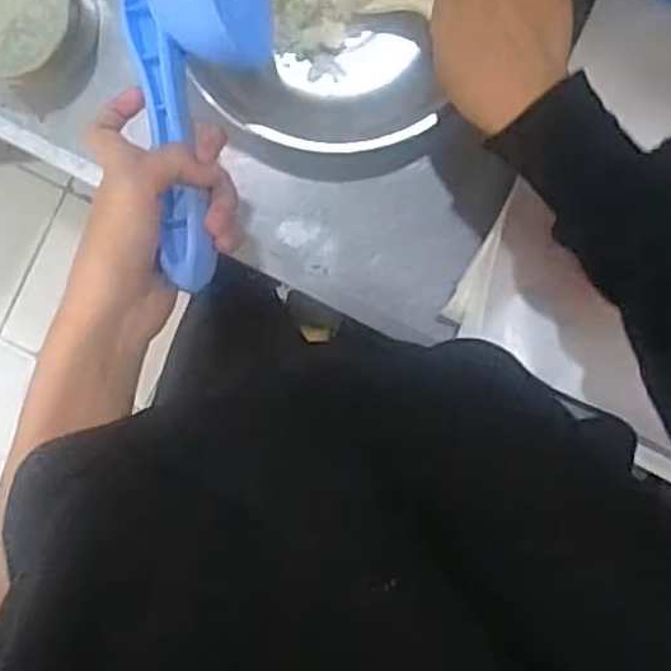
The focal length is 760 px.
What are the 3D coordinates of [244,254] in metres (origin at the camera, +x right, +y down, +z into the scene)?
(-0.066, -0.061, 0.534)

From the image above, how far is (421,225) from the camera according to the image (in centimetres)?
54.2

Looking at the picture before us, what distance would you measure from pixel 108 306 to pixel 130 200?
0.150 feet

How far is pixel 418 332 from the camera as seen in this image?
1.824 ft

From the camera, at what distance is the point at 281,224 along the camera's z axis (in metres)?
0.535

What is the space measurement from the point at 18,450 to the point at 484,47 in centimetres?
30.1

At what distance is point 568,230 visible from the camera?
1.339 feet

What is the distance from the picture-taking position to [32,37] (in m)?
0.431

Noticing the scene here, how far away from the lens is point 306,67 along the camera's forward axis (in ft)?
1.687

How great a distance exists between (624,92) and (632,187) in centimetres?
18.8

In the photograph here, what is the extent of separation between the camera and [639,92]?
540 mm

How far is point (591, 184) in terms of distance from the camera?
15.70 inches

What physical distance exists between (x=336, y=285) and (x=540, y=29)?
0.769 feet

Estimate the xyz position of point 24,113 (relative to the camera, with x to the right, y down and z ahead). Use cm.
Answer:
(-22.6, -16.2, 51.3)

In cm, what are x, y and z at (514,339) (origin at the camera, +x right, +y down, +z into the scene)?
(11.5, -0.4, 53.3)

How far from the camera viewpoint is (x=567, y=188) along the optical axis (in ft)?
1.328
